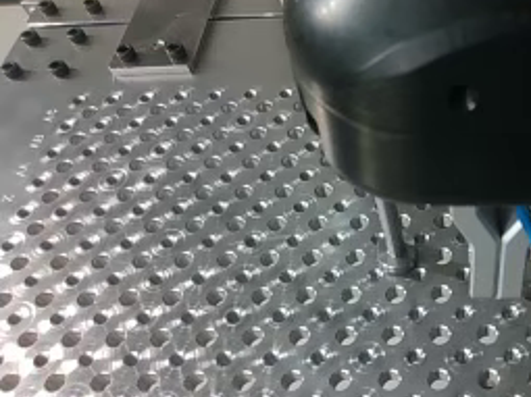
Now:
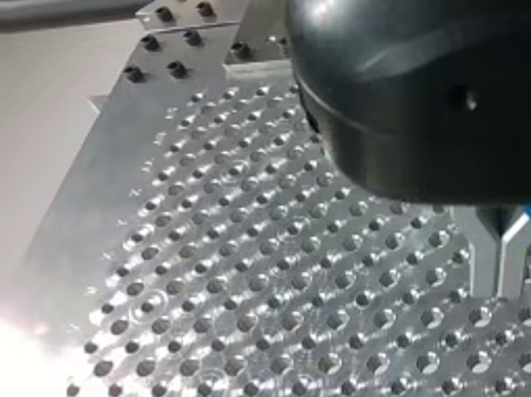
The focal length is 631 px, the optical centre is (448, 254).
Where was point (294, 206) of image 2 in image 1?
[170, 219]
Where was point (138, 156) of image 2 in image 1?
[13, 160]
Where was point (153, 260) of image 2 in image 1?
[22, 271]
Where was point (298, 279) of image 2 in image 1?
[170, 294]
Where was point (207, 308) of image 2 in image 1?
[75, 322]
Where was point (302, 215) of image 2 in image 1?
[177, 227]
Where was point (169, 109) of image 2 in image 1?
[49, 110]
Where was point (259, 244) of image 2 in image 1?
[132, 256]
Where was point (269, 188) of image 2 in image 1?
[145, 198]
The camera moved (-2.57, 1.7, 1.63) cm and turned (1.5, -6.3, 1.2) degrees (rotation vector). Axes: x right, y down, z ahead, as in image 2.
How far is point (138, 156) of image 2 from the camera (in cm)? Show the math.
Match in image 1: (13, 160)
Lens distortion: small
Corrected for the turn = (13, 160) rotated by (-1.5, 6.3, -1.2) degrees = (108, 190)
Disparity in y = 190 - 156 = 34 px
Pixels from centre = 190 - 254 = -64 px
Depth = (focal length · move down - pixels from centre · move ahead) / disparity = (631 · 1.7 - (-64) · 1.63) / 34 = (1072.7 - (-104.32)) / 34 = 1177.02 / 34 = 34.6 cm
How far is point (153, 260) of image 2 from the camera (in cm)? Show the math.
Match in image 1: (22, 271)
Lens distortion: small
Corrected for the turn = (22, 271) rotated by (-1.5, 6.3, -1.2) degrees = (117, 294)
Disparity in x = 117 - 153 = -36 px
Pixels from centre = 117 - 448 = -331 px
Depth = (focal length · move right - pixels from centre · move ahead) / disparity = (631 · (-2.57) - (-331) · 1.63) / (-36) = (-1621.67 - (-539.53)) / (-36) = -1082.14 / (-36) = 30.1 cm
